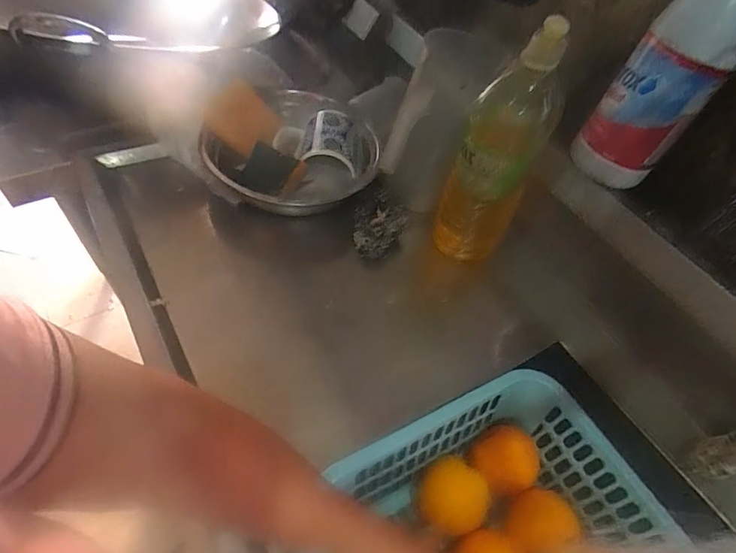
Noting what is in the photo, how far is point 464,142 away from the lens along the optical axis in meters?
0.49

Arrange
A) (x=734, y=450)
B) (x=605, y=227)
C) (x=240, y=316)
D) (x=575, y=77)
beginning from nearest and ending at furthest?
(x=734, y=450), (x=605, y=227), (x=575, y=77), (x=240, y=316)

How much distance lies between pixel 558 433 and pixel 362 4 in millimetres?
766

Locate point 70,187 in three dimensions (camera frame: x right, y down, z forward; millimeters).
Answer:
(-435, -130, 663)

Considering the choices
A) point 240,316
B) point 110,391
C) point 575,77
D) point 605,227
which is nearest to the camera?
point 110,391

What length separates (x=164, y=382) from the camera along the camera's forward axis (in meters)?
0.29

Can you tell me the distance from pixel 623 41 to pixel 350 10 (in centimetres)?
50.4

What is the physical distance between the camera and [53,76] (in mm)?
636

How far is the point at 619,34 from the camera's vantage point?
544 millimetres

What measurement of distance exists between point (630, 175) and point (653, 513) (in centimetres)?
35.7

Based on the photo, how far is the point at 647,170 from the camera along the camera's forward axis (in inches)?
20.30

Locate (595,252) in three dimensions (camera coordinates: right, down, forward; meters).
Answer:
(0.270, -0.028, 0.539)

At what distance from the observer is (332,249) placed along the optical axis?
2.191ft

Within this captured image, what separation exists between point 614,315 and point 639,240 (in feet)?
0.30

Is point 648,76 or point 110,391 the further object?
point 648,76

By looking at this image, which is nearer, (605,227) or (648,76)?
(648,76)

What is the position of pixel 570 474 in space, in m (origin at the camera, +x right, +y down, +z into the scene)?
(0.229, 0.224, 0.513)

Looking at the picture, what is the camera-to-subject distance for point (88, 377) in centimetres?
27.0

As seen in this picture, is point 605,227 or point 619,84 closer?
point 619,84

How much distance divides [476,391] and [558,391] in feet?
0.32

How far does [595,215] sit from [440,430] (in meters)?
0.31

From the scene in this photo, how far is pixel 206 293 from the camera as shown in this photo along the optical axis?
2.237 feet

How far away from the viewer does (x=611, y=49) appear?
1.824 feet
